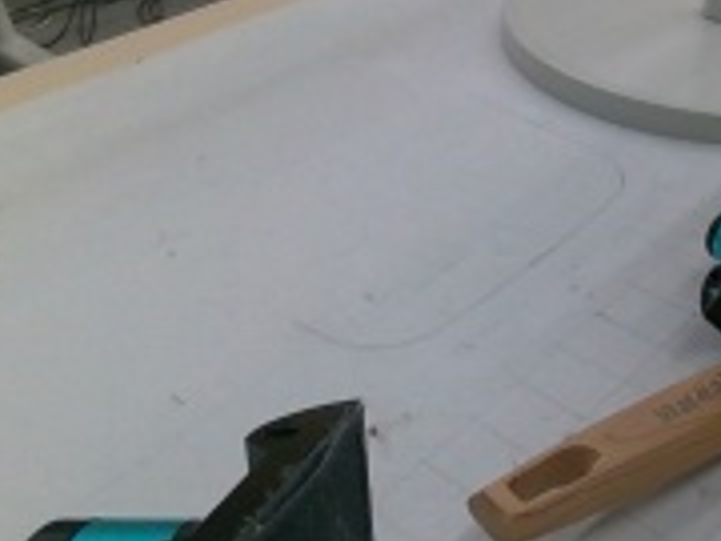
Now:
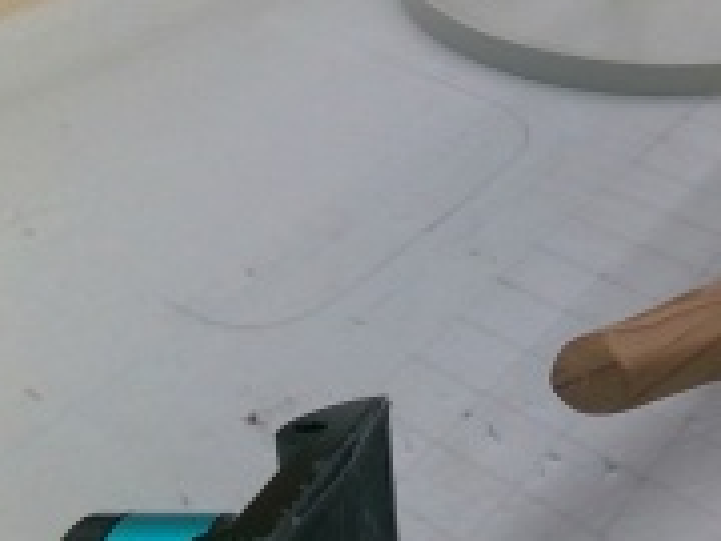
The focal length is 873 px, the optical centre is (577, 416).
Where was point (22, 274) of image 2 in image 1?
[165, 291]
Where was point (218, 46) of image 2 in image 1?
[337, 87]
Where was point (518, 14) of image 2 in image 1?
[616, 65]
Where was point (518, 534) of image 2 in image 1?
out of view
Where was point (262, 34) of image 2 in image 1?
[377, 77]
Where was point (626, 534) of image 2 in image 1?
out of view
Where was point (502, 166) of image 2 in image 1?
[599, 207]
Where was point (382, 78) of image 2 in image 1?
[487, 121]
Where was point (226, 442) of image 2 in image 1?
hidden
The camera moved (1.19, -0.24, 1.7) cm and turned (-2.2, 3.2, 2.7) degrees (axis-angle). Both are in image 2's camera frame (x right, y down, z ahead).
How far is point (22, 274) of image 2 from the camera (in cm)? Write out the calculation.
Same point in image 1: (165, 291)
Lens distortion: small
With the camera's turn undone = (165, 291) rotated by (2.2, -3.2, -2.7) degrees = (95, 274)
Shift in x = 95 - 22 = 73 px
Pixels from centre = 95 - 577 = -482 px
Depth = (focal length * move right - pixels from centre * move ahead) / shift = (873 * 1.19 - (-482) * 1.7) / 73 = (1038.87 - (-819.4)) / 73 = 1858.27 / 73 = 25.5 cm
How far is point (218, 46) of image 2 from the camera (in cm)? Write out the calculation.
Same point in image 1: (337, 87)
Lens distortion: small
With the camera's turn undone = (337, 87) rotated by (2.2, -3.2, -2.7) degrees = (263, 55)
Shift in x = 263 - 218 = 45 px
Pixels from centre = 263 - 577 = -314 px
Depth = (focal length * move right - pixels from centre * move ahead) / shift = (873 * 1.19 - (-314) * 1.7) / 45 = (1038.87 - (-533.8)) / 45 = 1572.67 / 45 = 34.9 cm
